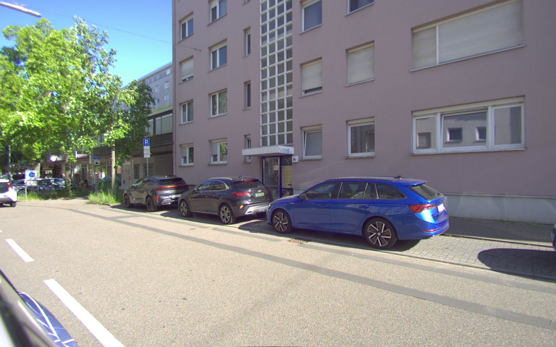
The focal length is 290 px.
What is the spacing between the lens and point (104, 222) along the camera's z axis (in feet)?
33.5

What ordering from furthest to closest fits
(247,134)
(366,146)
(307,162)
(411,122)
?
(247,134), (366,146), (307,162), (411,122)

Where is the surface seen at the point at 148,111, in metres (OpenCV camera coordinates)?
(-8.66, -4.09, 20.02)

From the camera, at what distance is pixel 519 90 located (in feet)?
25.8

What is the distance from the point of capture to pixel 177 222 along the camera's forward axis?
1024 cm

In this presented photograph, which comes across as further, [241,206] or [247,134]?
[247,134]

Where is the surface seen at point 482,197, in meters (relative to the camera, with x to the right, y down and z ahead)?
(6.09, 0.72, 8.44)

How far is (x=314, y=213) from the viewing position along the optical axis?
702 centimetres

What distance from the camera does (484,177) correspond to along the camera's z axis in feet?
27.5

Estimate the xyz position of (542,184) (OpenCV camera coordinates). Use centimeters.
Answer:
(702, 29, 754)

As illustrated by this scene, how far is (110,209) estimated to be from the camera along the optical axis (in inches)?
604

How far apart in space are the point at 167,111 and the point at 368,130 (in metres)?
17.7

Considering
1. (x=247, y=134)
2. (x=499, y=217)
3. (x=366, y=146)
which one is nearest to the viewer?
(x=499, y=217)

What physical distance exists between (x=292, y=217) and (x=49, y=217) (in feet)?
35.3

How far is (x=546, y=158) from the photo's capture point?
750 centimetres

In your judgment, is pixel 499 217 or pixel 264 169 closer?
pixel 499 217

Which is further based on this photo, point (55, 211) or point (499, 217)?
point (55, 211)

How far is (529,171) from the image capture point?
25.3 feet

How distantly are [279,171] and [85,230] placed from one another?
371 inches

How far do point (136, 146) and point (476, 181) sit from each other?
20.1 meters

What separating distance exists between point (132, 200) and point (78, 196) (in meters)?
11.5

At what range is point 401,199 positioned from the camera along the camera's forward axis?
5.79 metres

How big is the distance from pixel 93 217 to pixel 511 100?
1495 centimetres
